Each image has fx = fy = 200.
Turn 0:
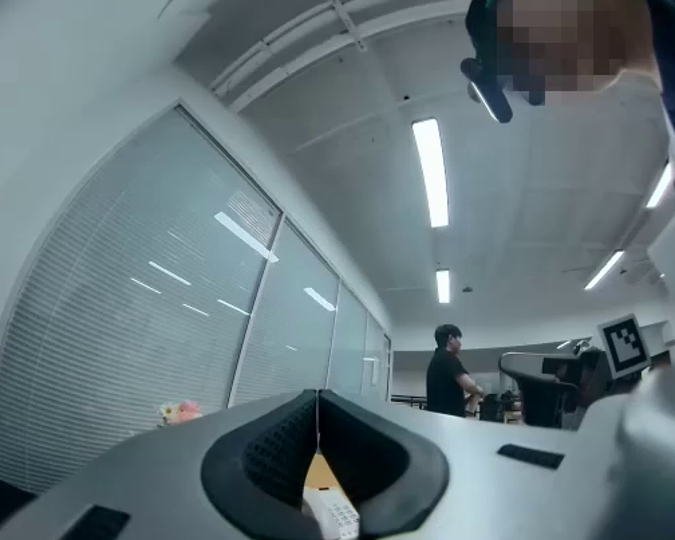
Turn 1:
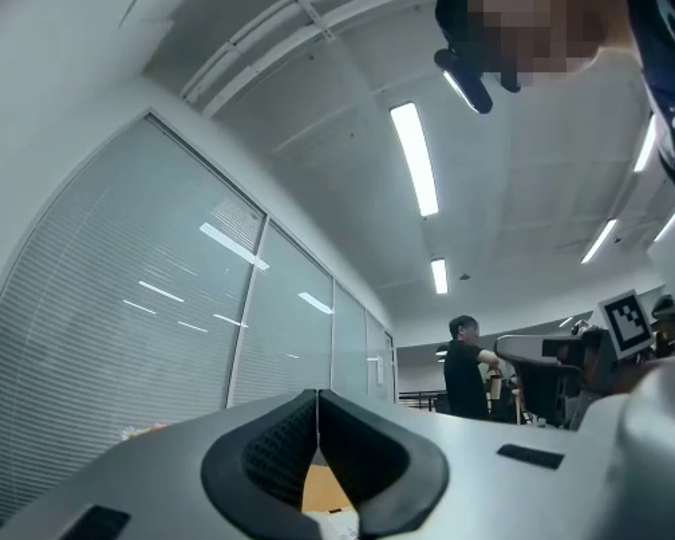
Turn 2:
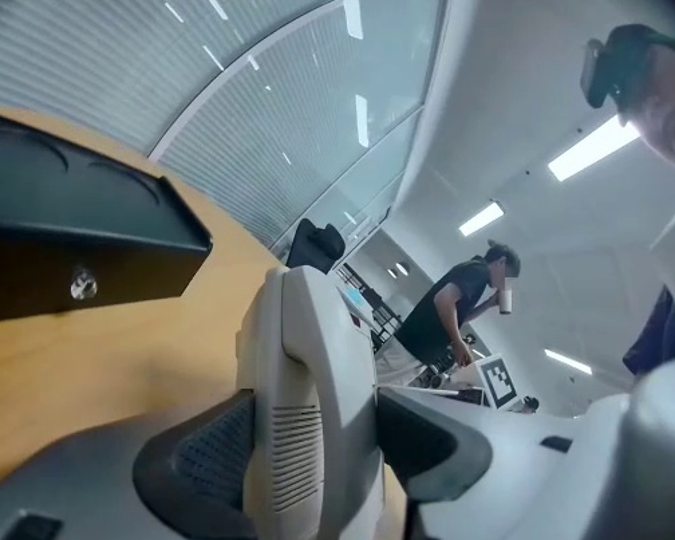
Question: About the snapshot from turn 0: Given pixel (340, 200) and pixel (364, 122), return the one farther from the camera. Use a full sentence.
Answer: Of pixel (340, 200) and pixel (364, 122), the one farther from the camera is pixel (340, 200).

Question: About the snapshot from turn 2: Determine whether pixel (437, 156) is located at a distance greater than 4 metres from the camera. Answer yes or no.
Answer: No

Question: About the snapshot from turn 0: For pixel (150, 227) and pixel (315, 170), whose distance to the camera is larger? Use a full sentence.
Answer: Out of pixel (150, 227) and pixel (315, 170), the one further from the camera is pixel (315, 170).

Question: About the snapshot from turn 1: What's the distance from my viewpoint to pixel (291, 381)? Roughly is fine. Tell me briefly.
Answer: In camera coordinates, pixel (291, 381) has a depth of 1.3 metres.

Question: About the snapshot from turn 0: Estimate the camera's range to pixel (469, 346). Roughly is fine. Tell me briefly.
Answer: Pixel (469, 346) has a depth from the camera of 4.2 metres.

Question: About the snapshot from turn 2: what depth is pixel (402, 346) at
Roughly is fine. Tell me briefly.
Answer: The camera sees pixel (402, 346) at a depth of 1.1 metres.

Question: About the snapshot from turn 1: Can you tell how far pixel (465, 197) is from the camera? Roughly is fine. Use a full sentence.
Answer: Relative to the camera, pixel (465, 197) sits at a depth of 2.9 metres.

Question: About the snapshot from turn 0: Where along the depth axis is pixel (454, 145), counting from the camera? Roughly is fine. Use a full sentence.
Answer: From where the picture was taken, pixel (454, 145) is about 2.1 metres away.

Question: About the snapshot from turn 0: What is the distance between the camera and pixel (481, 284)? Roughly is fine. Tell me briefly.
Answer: The depth at pixel (481, 284) is 4.3 metres.

